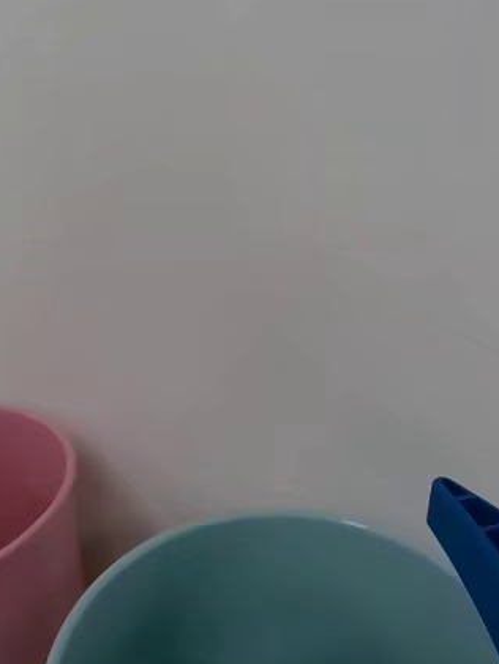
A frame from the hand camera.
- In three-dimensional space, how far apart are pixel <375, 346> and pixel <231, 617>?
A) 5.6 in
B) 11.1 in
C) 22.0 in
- A
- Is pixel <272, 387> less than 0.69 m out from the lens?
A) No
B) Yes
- B
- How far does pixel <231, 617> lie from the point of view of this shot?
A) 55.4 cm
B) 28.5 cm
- B
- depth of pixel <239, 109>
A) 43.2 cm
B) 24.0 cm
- B
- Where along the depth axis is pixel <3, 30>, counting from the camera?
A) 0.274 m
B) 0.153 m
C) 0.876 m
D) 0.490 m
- A
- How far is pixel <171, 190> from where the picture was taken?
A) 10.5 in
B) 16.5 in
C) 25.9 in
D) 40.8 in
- A
